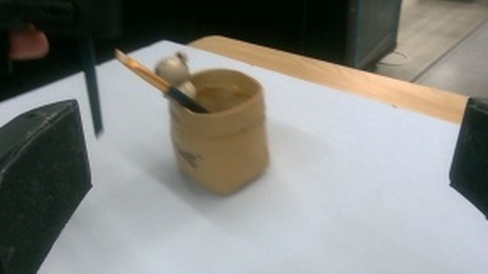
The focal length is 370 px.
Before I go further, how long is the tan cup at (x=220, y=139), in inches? 4.1 in
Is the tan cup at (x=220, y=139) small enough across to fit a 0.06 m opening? No
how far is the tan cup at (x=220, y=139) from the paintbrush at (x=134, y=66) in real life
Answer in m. 0.077 m
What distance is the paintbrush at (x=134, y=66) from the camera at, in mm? 232 mm
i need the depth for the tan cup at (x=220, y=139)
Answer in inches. 10.3 in
